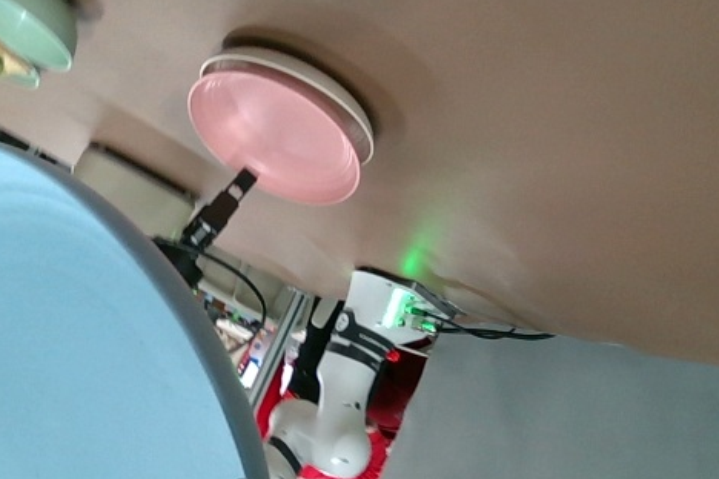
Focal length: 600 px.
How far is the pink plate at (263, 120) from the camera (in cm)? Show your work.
Physical size ≈ 19.7 cm
Edges: (195, 83), (358, 181)
Size in the image = sqrt((358 - 195)^2 + (181 - 83)^2) = 190 px
Distance = focal length * physical size / size in the image = 600 * 19.7 / 190 = 62.2 cm
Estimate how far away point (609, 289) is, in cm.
73.5
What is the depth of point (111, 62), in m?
0.757
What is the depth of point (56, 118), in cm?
113.2
